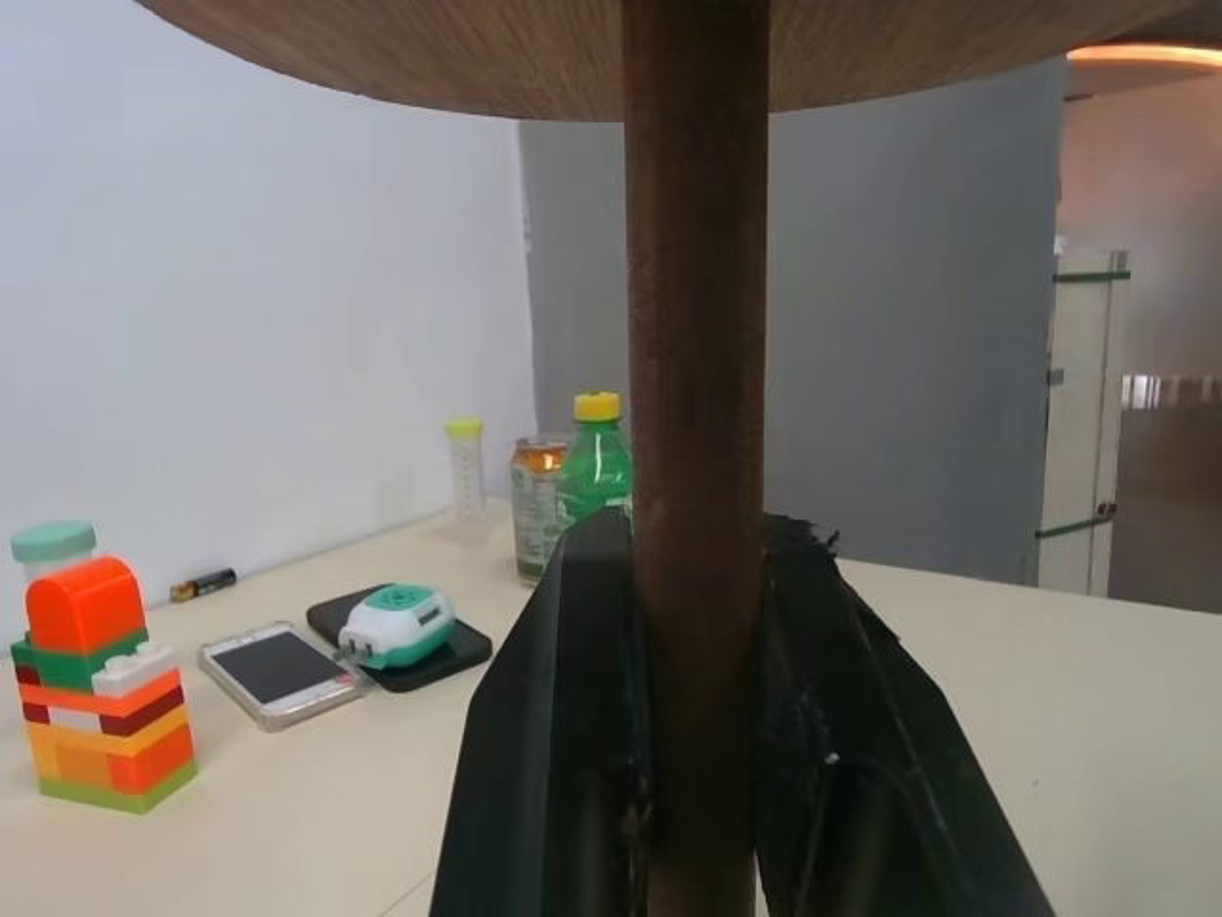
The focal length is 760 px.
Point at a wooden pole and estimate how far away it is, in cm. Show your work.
Location: (694, 52)
Endpoints: (634, 458), (760, 458)
Apparent size = 760 − 634 = 126 px
Real size ≈ 1.1 cm
Distance from the camera = focal length × real size / apparent size = 760 × 1.1 / 126 = 6.6 cm
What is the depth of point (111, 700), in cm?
33.2
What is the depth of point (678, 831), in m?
0.073
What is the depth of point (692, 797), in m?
0.072
